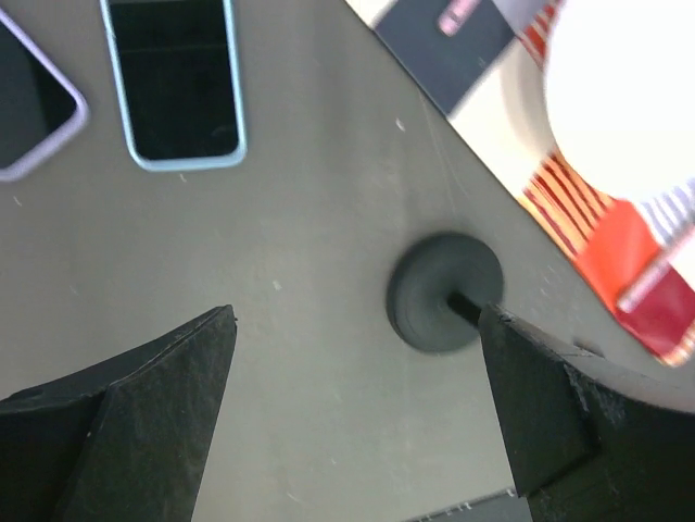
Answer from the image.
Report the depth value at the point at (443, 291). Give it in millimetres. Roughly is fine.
365 millimeters

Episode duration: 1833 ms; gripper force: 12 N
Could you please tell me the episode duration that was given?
1833 ms

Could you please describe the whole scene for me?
Two dark-screened phones, one with a light blue edge and one with a purple edge, lie on a grey surface at the upper left. A round black object with a short stem sits near the middle, and a colourful patterned cloth or mat with a white round item on it is at the upper right. Two dark gripper fingers reach in from the bottom corners.

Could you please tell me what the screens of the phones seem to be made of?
Glass, it seems.

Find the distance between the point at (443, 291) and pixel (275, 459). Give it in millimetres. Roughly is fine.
214 millimeters

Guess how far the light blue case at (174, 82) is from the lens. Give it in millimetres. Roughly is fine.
276 millimeters

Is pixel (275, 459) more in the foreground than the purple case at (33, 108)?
nope

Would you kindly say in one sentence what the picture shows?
It shows a gripper's view of a grey surface holding two phones, a round black object with a stem, and a colourful patterned mat or cloth with a white round item on it.

